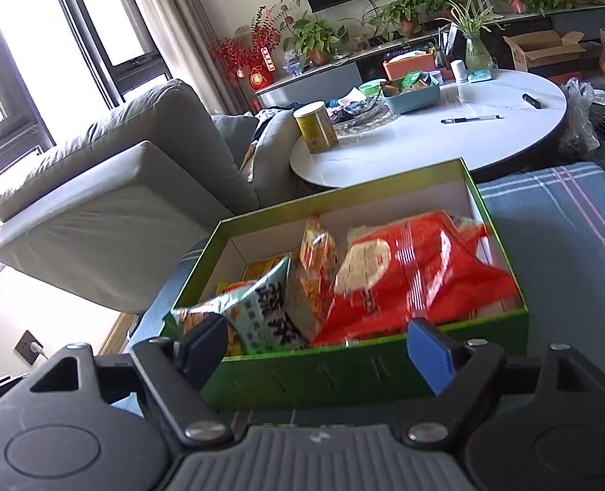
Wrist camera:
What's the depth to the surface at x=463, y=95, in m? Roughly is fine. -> Depth: 0.90 metres.
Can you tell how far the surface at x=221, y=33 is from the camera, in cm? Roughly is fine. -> It's 227 centimetres away.
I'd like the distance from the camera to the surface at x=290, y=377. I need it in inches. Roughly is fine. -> That's 9 inches.
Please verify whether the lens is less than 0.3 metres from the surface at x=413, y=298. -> yes
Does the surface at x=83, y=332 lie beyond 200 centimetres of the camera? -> no
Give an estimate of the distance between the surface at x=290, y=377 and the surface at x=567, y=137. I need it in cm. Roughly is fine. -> Roughly 76 centimetres.
